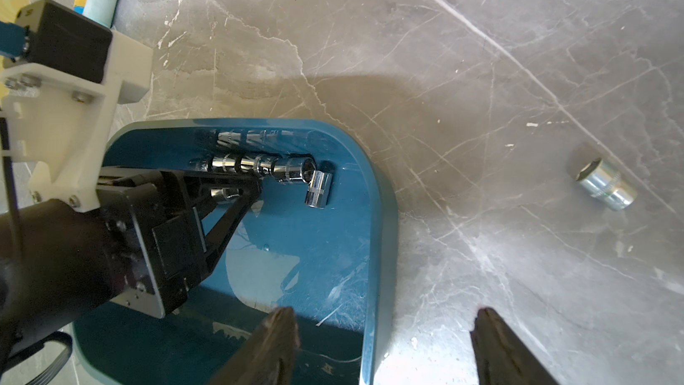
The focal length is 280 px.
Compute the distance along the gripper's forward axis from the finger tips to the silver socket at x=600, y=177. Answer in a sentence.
The silver socket at x=600, y=177 lies ahead of the gripper tips, along the gripper axis, by 6.7 cm.
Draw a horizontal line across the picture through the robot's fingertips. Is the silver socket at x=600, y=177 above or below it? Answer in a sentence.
The silver socket at x=600, y=177 appears above the robot's fingertips in the picture.
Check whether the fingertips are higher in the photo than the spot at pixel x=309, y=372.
Yes.
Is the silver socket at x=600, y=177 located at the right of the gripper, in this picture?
yes
